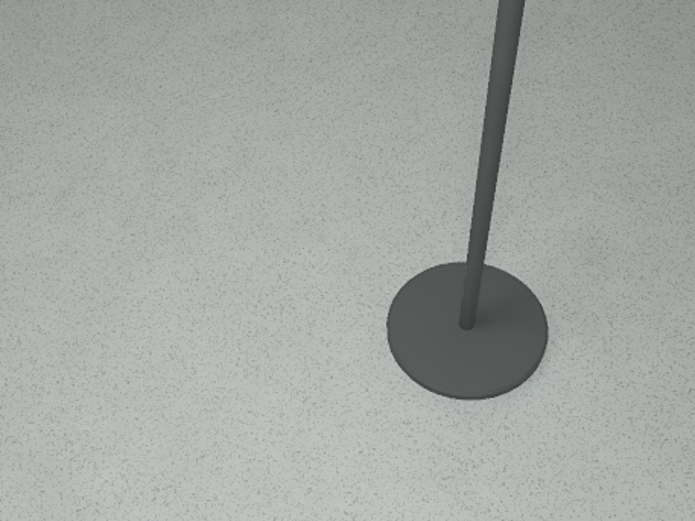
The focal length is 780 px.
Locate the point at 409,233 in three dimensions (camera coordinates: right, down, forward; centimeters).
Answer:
(6.9, -2.9, 86.2)

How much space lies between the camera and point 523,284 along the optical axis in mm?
796

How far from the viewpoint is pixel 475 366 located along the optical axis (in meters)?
0.742

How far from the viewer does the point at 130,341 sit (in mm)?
797

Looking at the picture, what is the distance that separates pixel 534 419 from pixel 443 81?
1.559 feet

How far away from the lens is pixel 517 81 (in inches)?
39.35

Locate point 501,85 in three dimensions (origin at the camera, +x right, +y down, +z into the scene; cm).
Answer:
(10.1, -11.4, 52.4)

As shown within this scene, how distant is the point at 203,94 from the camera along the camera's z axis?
1020mm

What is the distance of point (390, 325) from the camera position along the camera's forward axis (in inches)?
30.49

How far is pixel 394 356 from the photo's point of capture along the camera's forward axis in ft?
2.487

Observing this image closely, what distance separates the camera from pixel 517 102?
0.976 m

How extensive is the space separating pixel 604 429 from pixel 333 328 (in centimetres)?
27.5

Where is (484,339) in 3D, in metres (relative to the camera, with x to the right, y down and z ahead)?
(0.134, 0.078, 0.759)

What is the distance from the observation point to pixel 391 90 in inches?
39.50
